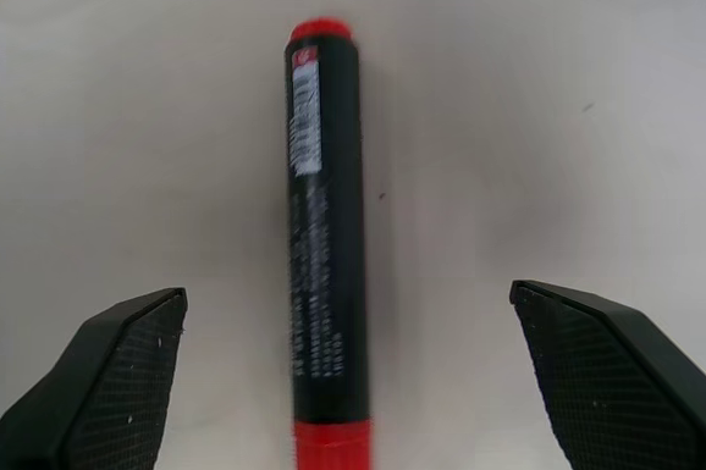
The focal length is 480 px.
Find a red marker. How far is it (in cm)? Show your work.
Location: (324, 281)
Edge pixels: (291, 285), (366, 283)
Size in the image = √((366 - 291)² + (285 - 283)²) = 75 px
Real size ≈ 1.9 cm
Depth = focal length × real size / size in the image = 480 × 1.9 / 75 = 12.2 cm
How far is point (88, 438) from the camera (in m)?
0.060
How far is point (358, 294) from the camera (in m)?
0.119
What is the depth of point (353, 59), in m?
0.124
